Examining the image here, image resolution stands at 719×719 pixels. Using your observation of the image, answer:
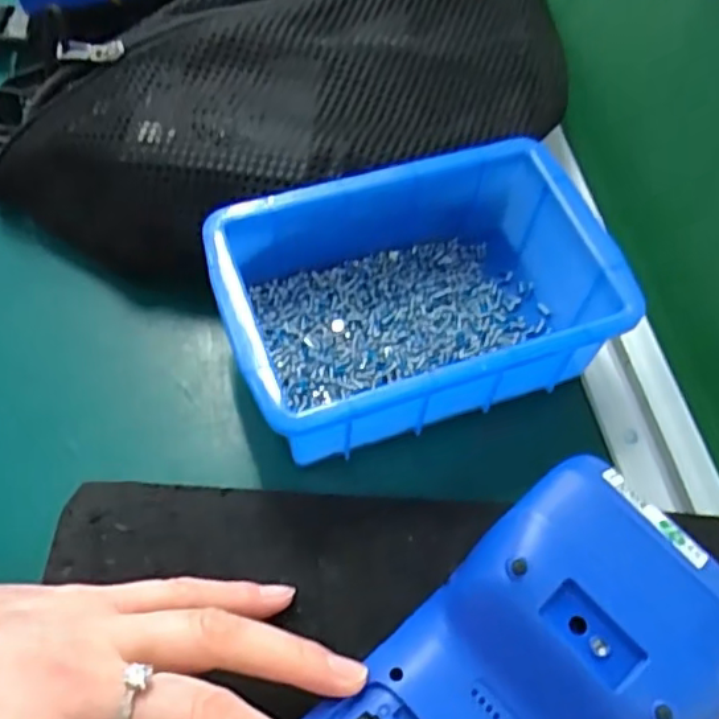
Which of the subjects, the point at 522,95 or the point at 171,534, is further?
the point at 522,95

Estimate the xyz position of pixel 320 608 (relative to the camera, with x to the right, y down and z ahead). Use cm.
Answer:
(-1.3, 8.5, 25.4)

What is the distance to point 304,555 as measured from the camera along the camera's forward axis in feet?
0.869

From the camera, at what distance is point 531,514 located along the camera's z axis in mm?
226

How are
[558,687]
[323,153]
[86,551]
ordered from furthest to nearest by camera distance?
1. [323,153]
2. [86,551]
3. [558,687]

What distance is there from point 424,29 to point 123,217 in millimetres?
162

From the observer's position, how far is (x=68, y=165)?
12.60 inches

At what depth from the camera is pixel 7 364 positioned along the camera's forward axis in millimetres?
303

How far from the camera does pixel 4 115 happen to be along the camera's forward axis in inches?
13.93

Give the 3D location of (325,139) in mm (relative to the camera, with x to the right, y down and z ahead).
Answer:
(-14, -90, 307)

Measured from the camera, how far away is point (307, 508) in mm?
273

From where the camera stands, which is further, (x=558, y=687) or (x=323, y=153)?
(x=323, y=153)

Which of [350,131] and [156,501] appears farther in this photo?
[350,131]

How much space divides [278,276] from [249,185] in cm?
4.2

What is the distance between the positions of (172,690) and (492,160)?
230 millimetres

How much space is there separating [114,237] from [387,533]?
6.87 inches

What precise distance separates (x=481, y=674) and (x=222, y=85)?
0.249 metres

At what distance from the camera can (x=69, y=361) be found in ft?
1.003

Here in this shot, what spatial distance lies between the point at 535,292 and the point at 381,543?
13.6 cm

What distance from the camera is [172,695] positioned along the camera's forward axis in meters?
0.200

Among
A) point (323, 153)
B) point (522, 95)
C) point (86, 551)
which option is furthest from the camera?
point (522, 95)

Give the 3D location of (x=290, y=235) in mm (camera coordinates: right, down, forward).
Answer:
(-28, -50, 302)

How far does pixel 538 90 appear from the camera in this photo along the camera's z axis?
0.353m
